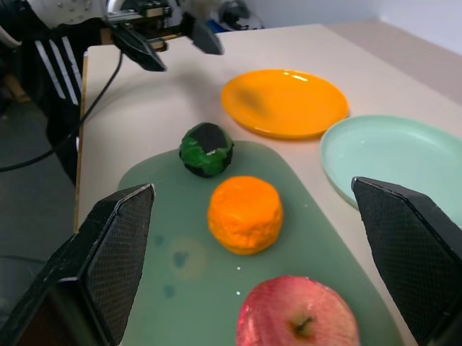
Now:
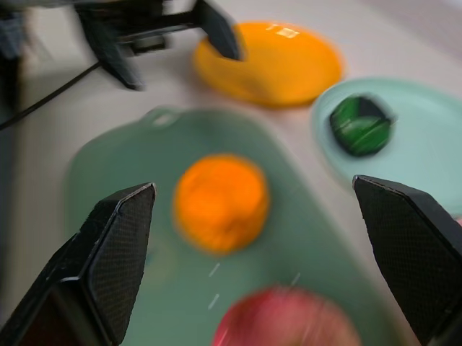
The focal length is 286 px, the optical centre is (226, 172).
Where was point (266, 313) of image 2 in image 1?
[278, 291]
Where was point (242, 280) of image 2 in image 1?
[260, 277]
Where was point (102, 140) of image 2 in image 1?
[146, 164]
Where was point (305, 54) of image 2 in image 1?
[316, 94]
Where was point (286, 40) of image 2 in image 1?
[300, 82]
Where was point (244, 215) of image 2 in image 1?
[262, 221]
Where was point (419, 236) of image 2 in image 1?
on the gripper
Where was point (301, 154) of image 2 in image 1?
[311, 178]
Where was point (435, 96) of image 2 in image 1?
[431, 130]
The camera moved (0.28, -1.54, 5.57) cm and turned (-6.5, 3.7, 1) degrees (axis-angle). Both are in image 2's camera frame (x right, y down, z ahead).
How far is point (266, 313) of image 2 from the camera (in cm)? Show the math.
Same point in image 1: (278, 291)
Lens distortion: small
With the camera's turn undone = (278, 291) rotated by (6.5, -3.7, -1) degrees = (259, 253)
Disparity in y = 253 - 313 = -60 px
Pixels from centre = 253 - 172 = 81 px
Depth = (focal length * move down - pixels from centre * move ahead) / disparity = (286 * (-1.54) - 81 * 5.57) / (-60) = (-440.44 - 451.17) / (-60) = -891.61 / (-60) = 14.9 cm
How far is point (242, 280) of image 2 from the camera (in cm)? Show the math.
Same point in image 1: (260, 277)
Lens distortion: small
With the camera's turn undone = (260, 277) rotated by (6.5, -3.7, -1) degrees = (242, 241)
Disparity in y = 241 - 280 = -39 px
Pixels from centre = 241 - 172 = 69 px
Depth = (focal length * move down - pixels from centre * move ahead) / disparity = (286 * (-1.54) - 69 * 5.57) / (-39) = (-440.44 - 384.33) / (-39) = -824.77 / (-39) = 21.1 cm
